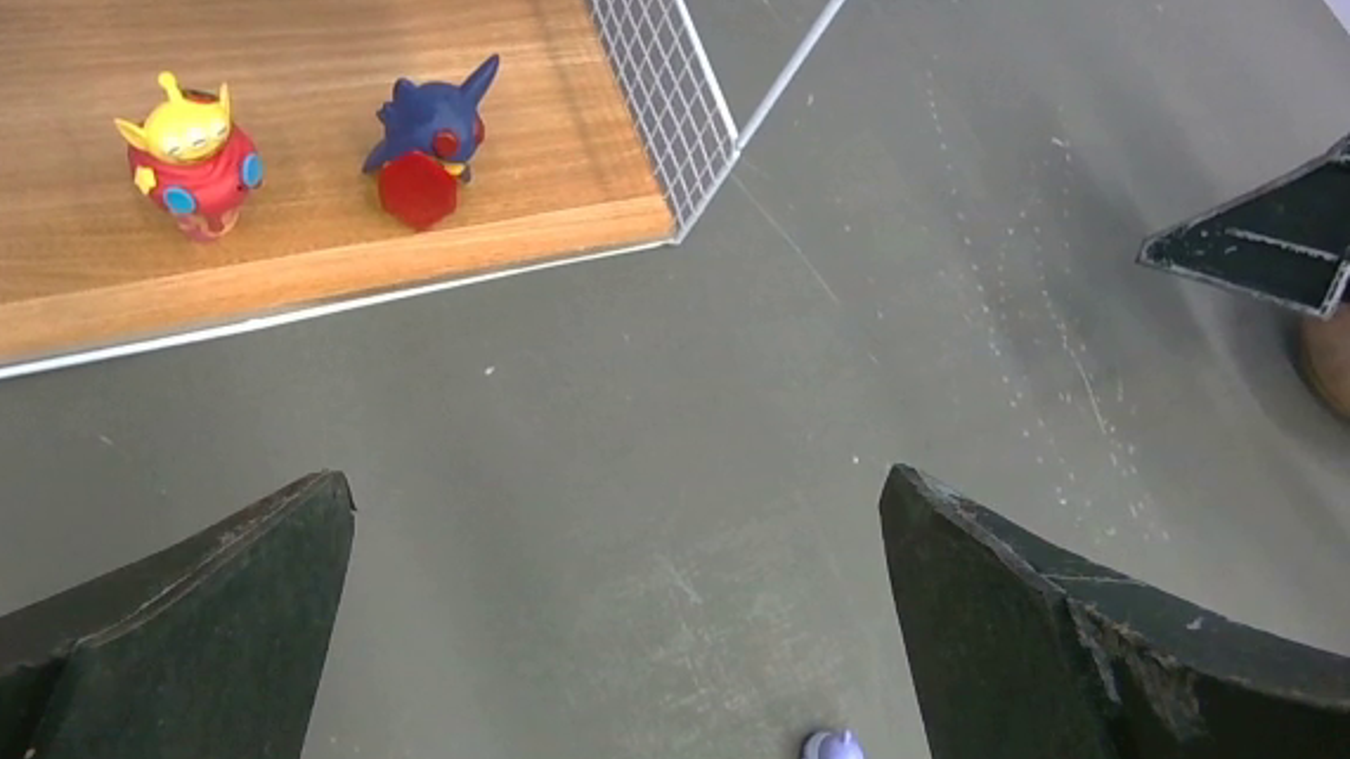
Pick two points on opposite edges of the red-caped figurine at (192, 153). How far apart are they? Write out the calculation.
Real size ~ 3.9 cm
Opposite edges: (151, 197), (231, 113)
Apparent size = sqrt((231 - 151)**2 + (197 - 113)**2) = 116 px
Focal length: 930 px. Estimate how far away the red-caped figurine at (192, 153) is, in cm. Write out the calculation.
Depth = focal length * real size / apparent size = 930 * 3.9 / 116 = 31.3 cm
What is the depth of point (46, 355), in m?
0.328
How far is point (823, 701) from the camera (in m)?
0.372
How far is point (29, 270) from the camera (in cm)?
33.3
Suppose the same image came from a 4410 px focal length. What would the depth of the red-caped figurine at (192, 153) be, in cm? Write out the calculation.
Depth = focal length * real size / apparent size = 4410 * 3.9 / 116 = 148.3 cm
